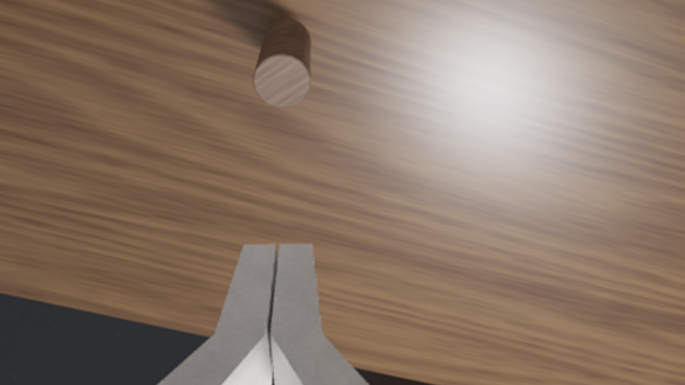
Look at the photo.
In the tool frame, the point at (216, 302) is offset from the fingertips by 6 centimetres left, 18 centimetres down and 17 centimetres forward.
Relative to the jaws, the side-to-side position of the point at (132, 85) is 9 centimetres left.
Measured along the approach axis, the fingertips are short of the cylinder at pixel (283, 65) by 11 centimetres.
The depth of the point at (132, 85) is 27 centimetres.
